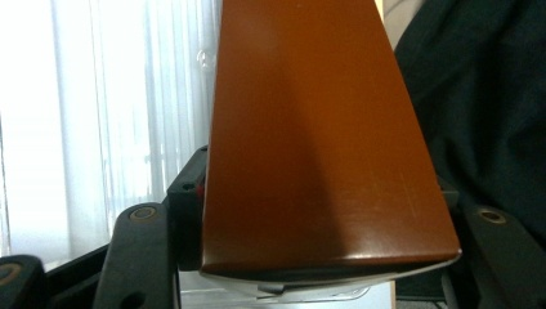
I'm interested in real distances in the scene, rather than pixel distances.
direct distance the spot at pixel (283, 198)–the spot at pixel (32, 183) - 21 cm
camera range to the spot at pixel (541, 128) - 24 cm
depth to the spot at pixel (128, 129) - 20 cm
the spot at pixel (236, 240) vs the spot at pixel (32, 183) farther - the spot at pixel (32, 183)
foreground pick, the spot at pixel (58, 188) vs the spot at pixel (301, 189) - the spot at pixel (301, 189)
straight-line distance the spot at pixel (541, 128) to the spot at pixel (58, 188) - 39 cm
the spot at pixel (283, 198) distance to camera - 7 cm
